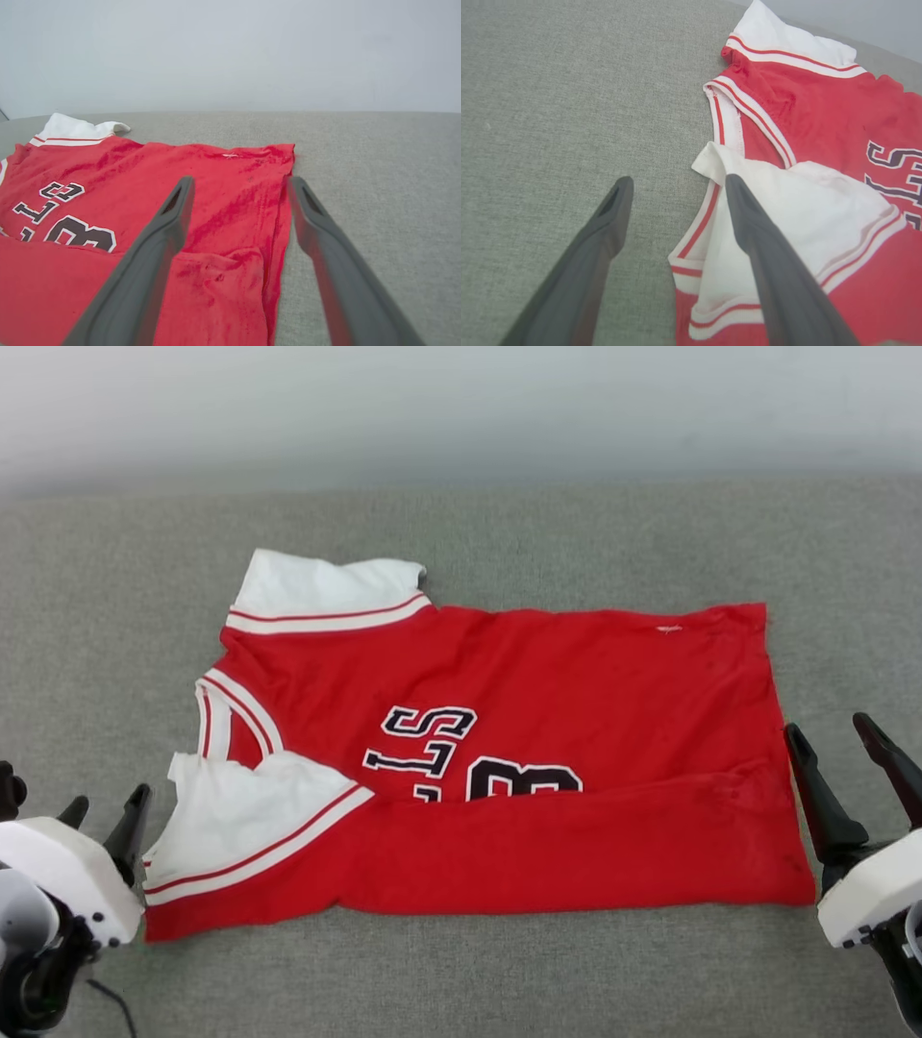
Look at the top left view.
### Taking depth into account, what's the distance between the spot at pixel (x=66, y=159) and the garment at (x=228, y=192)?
approximately 24.5 centimeters

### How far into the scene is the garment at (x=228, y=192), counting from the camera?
approximately 23.9 centimeters

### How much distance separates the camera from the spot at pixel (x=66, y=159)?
approximately 32.5 centimeters

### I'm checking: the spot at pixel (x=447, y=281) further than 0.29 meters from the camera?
no

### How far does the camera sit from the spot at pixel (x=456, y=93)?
approximately 44.5 centimeters

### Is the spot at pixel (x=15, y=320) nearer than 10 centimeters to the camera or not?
no

